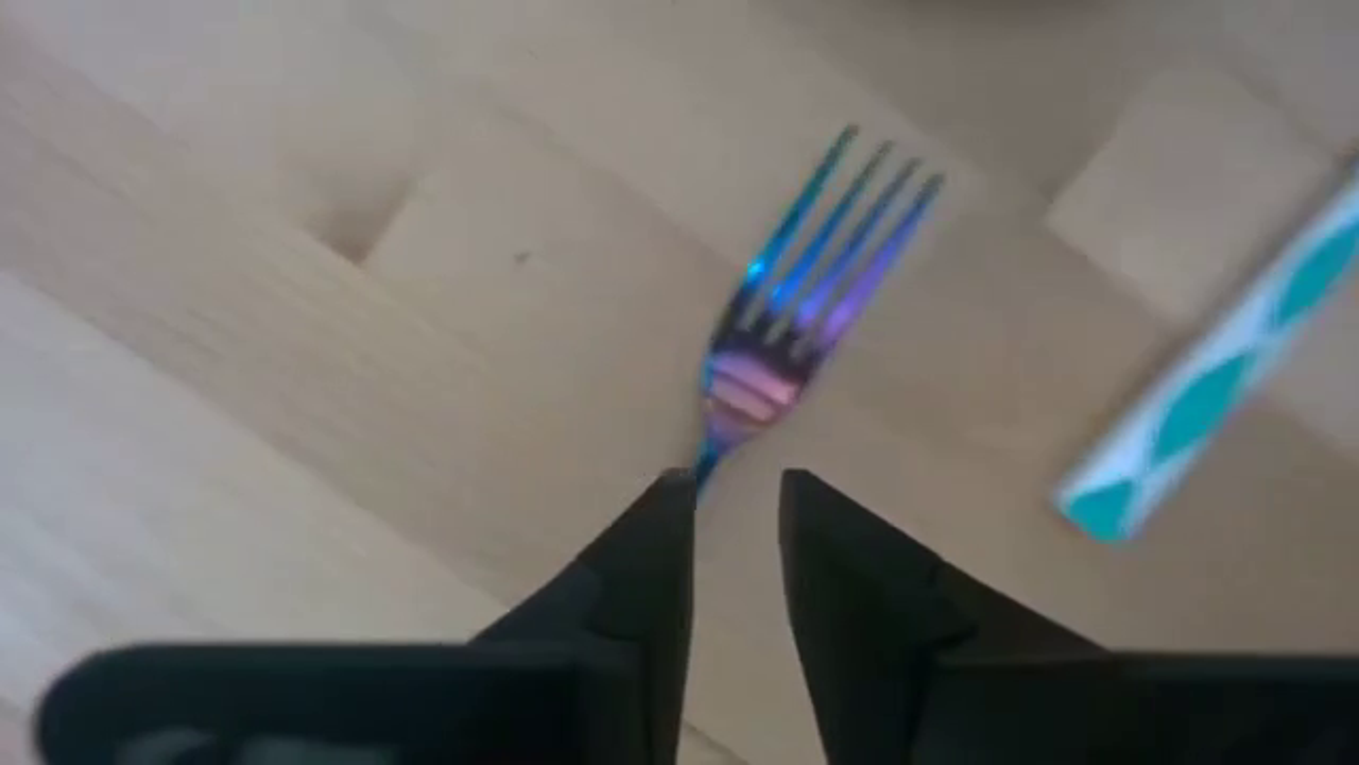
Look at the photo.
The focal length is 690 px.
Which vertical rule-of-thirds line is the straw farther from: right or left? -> left
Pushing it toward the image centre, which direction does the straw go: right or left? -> left
